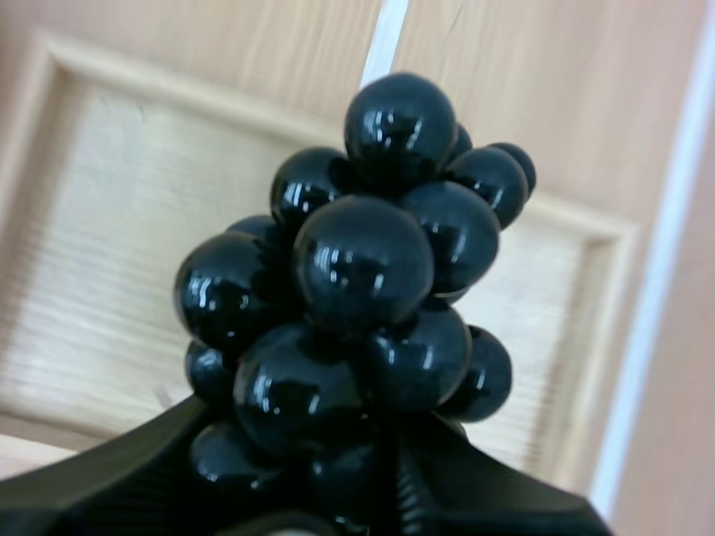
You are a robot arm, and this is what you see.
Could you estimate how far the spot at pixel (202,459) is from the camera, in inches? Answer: Approximately 3.0 inches
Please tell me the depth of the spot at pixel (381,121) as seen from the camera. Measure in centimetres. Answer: Approximately 8.3 centimetres
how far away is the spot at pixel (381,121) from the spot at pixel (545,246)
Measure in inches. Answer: Approximately 5.8 inches
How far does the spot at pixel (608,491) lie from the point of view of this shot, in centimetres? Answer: Approximately 21.8 centimetres
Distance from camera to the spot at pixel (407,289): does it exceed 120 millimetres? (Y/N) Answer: N
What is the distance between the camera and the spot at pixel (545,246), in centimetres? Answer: Approximately 20.4 centimetres
